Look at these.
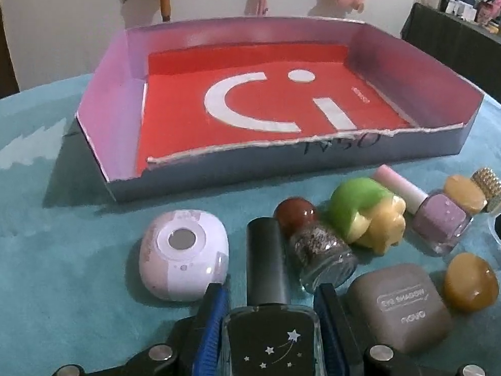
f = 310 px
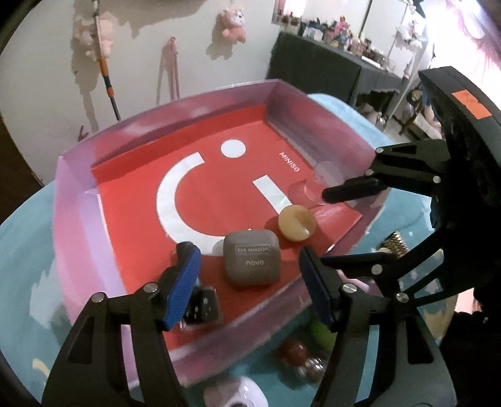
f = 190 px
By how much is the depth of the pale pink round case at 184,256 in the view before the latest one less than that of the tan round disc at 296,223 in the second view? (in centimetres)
4 cm
